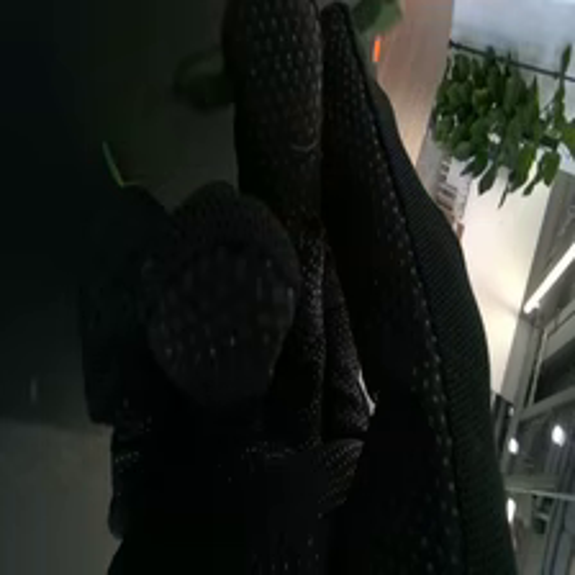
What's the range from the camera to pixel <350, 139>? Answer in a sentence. Its depth is about 7.1 centimeters.
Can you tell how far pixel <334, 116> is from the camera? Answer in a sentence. That's 7.3 centimeters.
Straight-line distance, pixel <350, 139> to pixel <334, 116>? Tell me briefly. Just about 0.5 centimeters.
